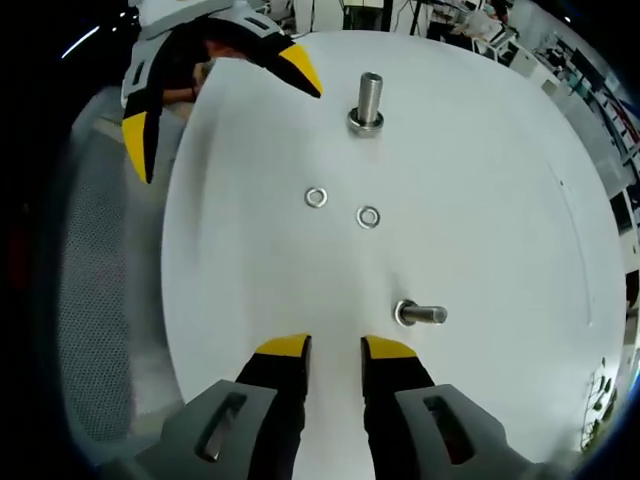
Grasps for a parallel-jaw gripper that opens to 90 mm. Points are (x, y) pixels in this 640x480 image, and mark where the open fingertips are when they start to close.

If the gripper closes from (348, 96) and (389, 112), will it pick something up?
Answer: Yes

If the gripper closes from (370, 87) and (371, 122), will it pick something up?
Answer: Yes

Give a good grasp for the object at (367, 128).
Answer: [[338, 106], [396, 99]]

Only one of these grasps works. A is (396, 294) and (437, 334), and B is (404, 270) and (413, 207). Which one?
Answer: A

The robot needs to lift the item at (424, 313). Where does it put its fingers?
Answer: [[405, 335], [432, 293]]

